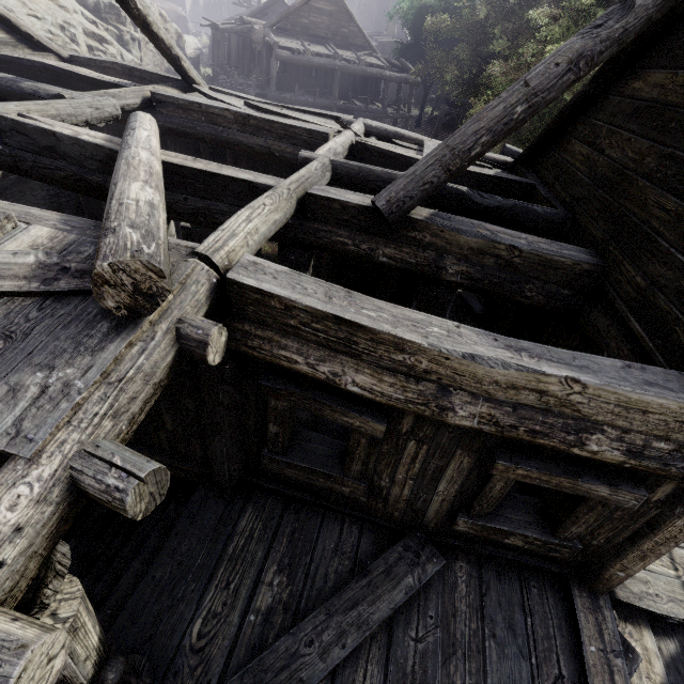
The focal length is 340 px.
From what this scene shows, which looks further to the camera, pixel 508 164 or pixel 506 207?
pixel 508 164

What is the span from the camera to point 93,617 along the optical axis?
243 centimetres

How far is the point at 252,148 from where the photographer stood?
817 centimetres

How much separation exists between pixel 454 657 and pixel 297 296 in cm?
415

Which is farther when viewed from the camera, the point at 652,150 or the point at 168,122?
the point at 168,122

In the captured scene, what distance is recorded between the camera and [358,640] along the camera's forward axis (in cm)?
355

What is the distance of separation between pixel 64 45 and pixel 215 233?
2245 cm

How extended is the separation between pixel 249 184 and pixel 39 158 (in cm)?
332

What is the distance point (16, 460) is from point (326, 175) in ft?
17.8

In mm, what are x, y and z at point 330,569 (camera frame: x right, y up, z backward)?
(-134, -2706, -4074)

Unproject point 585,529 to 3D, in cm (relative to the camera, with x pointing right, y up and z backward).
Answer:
(257, -198, -361)

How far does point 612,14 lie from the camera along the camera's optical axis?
12.9 feet

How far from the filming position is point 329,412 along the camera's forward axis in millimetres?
3430

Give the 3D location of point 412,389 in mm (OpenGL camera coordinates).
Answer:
(611, -415, -2984)

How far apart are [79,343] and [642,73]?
7.65 metres

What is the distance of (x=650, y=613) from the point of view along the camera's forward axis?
4355mm

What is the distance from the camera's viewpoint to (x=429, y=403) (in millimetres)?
2979

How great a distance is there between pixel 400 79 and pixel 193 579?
32.2 meters

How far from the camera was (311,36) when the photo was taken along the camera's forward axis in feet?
79.5

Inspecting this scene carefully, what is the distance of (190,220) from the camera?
5.21 m

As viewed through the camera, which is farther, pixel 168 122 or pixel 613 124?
pixel 168 122

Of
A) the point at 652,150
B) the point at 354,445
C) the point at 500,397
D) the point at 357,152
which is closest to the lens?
the point at 500,397

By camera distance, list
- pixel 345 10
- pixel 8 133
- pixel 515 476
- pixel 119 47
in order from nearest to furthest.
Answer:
pixel 515 476 < pixel 8 133 < pixel 119 47 < pixel 345 10
